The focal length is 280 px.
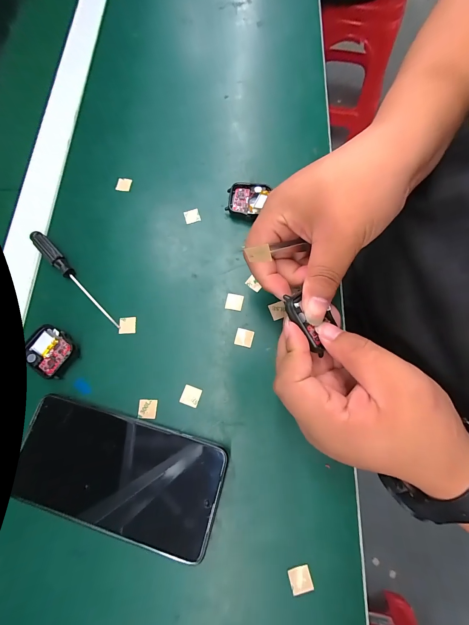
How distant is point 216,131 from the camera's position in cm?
32.4

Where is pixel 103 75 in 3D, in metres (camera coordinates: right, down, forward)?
(-0.169, -0.305, 0.360)

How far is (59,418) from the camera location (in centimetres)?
22.8

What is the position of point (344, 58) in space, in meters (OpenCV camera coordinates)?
(0.478, -1.104, 1.211)

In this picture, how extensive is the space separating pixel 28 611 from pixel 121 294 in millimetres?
246

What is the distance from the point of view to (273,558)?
20.4cm

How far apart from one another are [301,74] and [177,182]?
220mm

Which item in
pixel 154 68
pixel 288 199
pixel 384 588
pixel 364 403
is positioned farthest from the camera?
pixel 384 588

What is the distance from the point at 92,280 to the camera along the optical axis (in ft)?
0.884

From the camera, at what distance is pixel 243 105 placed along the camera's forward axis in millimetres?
334

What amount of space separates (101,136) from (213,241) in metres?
0.196

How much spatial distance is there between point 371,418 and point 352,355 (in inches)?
1.46

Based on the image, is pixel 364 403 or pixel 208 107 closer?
pixel 364 403

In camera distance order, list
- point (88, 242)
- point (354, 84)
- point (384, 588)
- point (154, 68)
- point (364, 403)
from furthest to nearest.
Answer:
1. point (354, 84)
2. point (384, 588)
3. point (154, 68)
4. point (88, 242)
5. point (364, 403)

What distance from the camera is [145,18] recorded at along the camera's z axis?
0.379 meters

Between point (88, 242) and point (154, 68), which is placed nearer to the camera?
point (88, 242)

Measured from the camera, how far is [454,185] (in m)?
0.201

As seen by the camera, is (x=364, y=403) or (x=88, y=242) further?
(x=88, y=242)

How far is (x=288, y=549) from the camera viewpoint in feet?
0.672

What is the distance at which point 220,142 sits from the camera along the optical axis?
12.52 inches

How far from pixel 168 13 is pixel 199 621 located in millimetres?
652

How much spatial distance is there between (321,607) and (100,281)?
12.22 inches

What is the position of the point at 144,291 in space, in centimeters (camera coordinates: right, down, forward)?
(-8.7, -2.1, 26.8)
